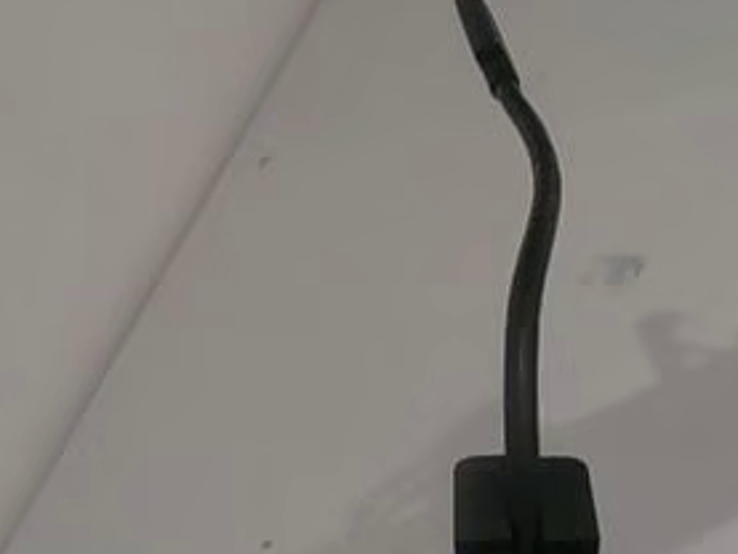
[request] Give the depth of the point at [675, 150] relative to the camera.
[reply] Around 51.2 centimeters.
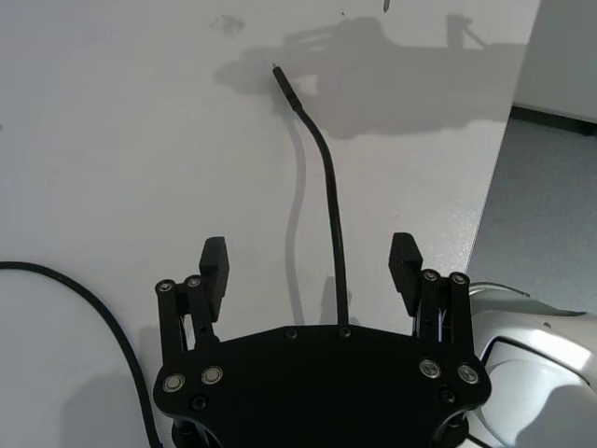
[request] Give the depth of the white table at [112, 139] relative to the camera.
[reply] Around 29.8 centimeters.
